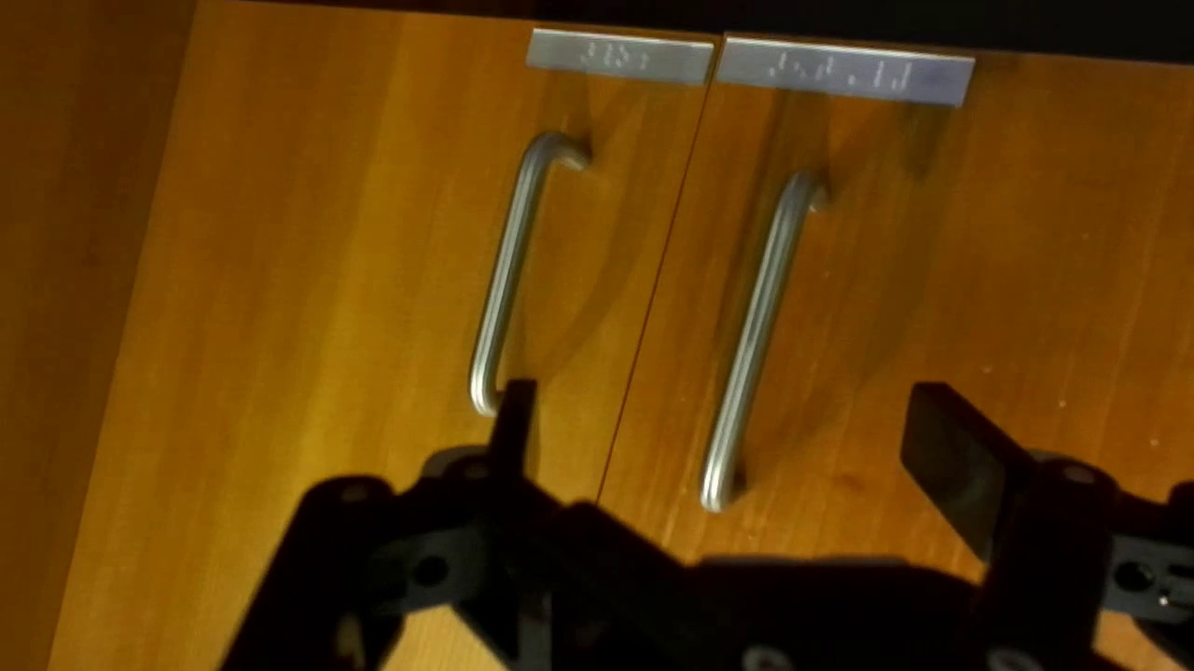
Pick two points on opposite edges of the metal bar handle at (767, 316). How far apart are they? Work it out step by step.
Real size: about 10.0 cm
Edges: (713, 512), (807, 172)
Size in pixels = sqrt((807 - 713)^2 + (512 - 172)^2) = 353 px
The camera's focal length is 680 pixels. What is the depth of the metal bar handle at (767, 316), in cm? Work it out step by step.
Distance = focal length * real size / size in pixels = 680 * 10.0 / 353 = 19.3 cm
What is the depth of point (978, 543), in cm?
13.3
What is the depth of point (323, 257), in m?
0.314
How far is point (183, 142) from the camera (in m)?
0.364
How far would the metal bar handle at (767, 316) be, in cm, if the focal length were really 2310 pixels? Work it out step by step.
Distance = focal length * real size / size in pixels = 2310 * 10.0 / 353 = 65.4 cm
